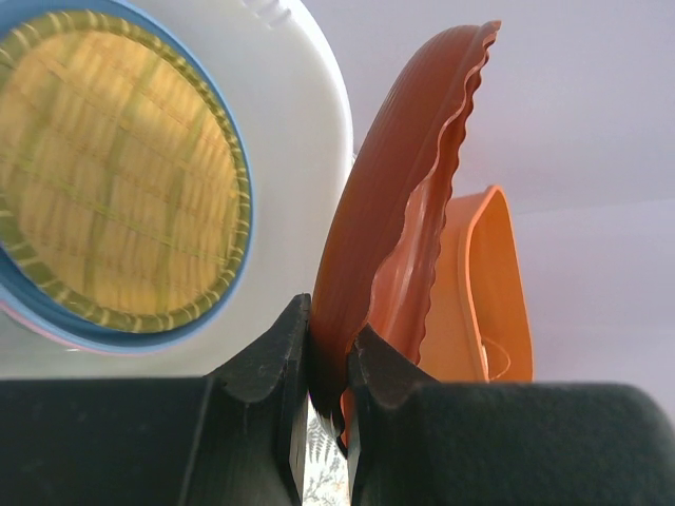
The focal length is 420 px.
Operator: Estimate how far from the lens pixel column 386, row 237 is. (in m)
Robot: It's about 0.090 meters away.
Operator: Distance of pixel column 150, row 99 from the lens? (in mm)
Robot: That's 252 millimeters.
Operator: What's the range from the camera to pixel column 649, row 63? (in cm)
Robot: Maybe 43.1 centimeters.
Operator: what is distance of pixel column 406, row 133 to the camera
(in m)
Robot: 0.095 meters from the camera.
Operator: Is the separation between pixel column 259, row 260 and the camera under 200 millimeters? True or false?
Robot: false
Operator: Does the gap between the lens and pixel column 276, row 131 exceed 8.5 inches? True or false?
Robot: true
